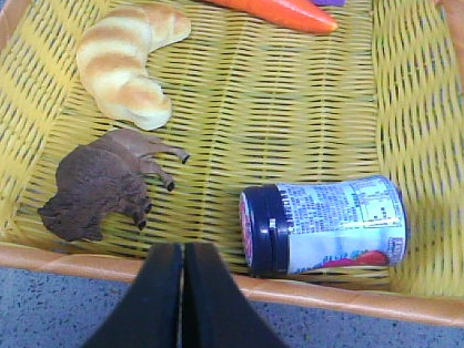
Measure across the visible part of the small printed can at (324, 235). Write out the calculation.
Real span: about 4.2 cm
Edges: (320, 185), (327, 266)
Span in the image = sqrt((327 - 320)^2 + (266 - 185)^2) = 81 px
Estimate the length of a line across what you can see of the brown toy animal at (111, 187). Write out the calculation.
Real span: about 6.1 cm
Edges: (60, 162), (150, 207)
Span in the image = sqrt((150 - 60)^2 + (207 - 162)^2) = 101 px
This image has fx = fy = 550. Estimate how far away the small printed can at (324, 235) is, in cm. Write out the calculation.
Distance = focal length * real span / span in the image = 550 * 4.2 / 81 = 28.5 cm
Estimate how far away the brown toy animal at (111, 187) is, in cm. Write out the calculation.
Distance = focal length * real span / span in the image = 550 * 6.1 / 101 = 33.2 cm
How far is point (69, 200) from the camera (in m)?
0.30
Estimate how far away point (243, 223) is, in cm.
30.1
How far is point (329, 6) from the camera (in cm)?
44.5
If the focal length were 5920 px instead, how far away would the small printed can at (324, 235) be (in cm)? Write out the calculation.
Distance = focal length * real span / span in the image = 5920 * 4.2 / 81 = 307.0 cm
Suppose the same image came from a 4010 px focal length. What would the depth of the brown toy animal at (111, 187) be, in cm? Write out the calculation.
Distance = focal length * real span / span in the image = 4010 * 6.1 / 101 = 242.2 cm
